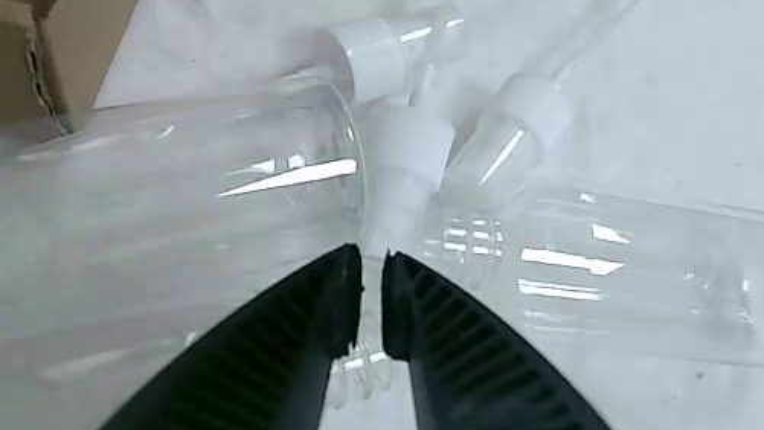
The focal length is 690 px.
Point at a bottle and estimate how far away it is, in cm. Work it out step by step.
Pixel: (741, 287)
Edge pixels: (639, 351), (654, 205)
Size in the image = √((654 - 639)² + (351 - 205)²) = 147 px
Real size ≈ 4.7 cm
Distance = focal length × real size / size in the image = 690 × 4.7 / 147 = 22.1 cm
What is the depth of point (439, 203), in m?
0.19
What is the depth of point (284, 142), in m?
0.19
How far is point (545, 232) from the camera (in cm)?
20.1
